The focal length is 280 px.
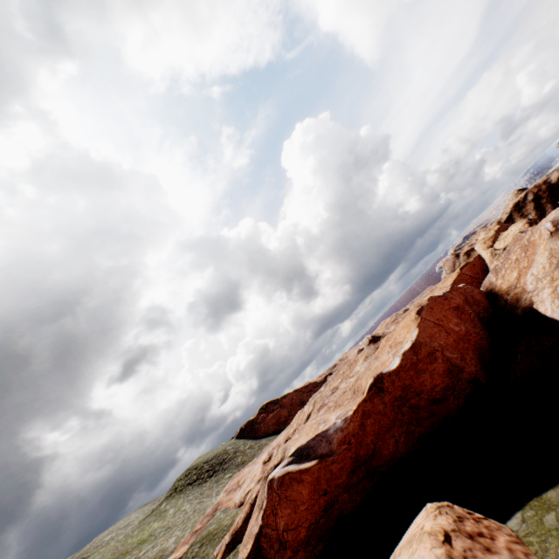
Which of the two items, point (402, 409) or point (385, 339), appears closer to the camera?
point (402, 409)

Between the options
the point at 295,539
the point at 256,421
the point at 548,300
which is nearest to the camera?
the point at 295,539

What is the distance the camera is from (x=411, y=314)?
28.8 meters

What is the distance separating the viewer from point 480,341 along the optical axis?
28953mm

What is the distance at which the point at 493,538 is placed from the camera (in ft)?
40.1

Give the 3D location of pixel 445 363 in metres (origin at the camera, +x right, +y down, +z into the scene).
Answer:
(14.35, 7.27, 24.11)

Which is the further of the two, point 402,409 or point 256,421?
point 256,421

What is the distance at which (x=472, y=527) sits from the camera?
503 inches

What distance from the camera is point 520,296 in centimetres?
3247

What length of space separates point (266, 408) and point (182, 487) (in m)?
22.1

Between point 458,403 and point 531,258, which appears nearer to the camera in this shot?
point 458,403

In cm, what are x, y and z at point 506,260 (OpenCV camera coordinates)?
(3046, -252, 3756)

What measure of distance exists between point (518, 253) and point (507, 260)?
1.97 m

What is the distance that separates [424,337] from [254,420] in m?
52.3

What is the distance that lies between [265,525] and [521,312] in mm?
31625

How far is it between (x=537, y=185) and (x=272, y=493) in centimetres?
6808

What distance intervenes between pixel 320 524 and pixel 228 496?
23180mm

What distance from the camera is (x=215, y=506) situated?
116 ft

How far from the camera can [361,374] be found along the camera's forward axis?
31672 mm

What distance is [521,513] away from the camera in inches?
527

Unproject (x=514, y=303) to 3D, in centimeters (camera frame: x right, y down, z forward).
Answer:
(2774, 283, 3294)

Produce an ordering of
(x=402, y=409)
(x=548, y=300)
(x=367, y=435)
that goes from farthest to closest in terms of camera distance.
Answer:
(x=548, y=300), (x=402, y=409), (x=367, y=435)

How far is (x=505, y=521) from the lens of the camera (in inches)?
531
